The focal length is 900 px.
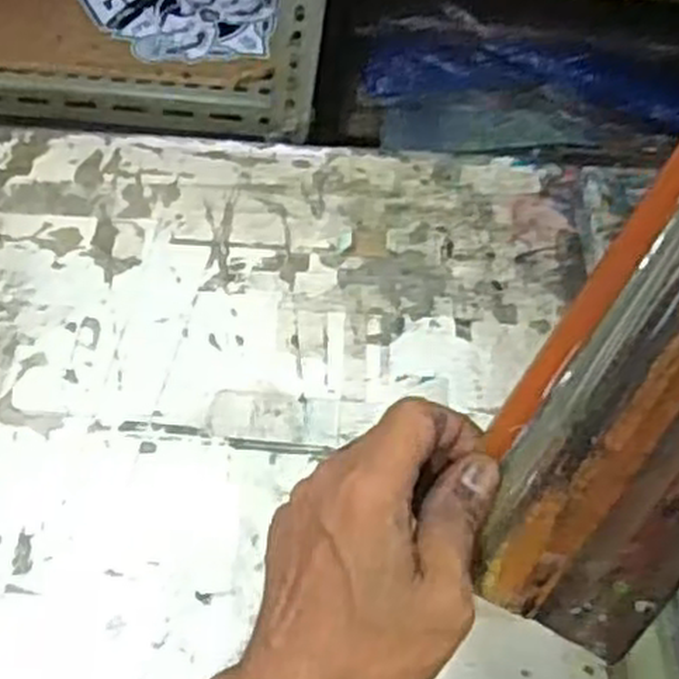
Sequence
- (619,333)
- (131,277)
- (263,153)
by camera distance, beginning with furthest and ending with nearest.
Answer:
(263,153) > (131,277) > (619,333)

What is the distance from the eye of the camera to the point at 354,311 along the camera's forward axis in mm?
807

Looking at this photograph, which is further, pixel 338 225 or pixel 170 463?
pixel 338 225

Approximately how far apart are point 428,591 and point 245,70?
70.0 centimetres

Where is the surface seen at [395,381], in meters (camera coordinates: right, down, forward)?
(0.045, 0.036, 0.766)

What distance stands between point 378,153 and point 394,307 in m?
0.186

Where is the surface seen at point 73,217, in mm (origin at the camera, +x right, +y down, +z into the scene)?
(-254, -116, 842)

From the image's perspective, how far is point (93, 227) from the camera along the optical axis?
836 mm

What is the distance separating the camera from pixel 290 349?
77.9cm

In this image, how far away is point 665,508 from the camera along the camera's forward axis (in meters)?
0.349

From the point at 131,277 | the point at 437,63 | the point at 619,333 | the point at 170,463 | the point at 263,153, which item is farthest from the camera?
the point at 437,63

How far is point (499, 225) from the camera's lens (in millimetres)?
868

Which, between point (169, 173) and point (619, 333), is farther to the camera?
point (169, 173)

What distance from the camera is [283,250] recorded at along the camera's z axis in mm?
839

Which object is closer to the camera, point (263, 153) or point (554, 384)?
point (554, 384)

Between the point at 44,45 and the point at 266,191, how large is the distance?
28.4cm

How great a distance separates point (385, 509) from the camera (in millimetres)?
313

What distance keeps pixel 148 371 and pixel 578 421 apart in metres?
0.483

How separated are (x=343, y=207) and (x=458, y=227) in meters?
0.108

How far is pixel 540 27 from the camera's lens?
1102 millimetres

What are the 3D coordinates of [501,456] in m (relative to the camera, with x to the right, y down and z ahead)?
(0.060, 0.045, 0.348)

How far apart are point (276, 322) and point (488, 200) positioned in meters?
0.244

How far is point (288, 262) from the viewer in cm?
83.1
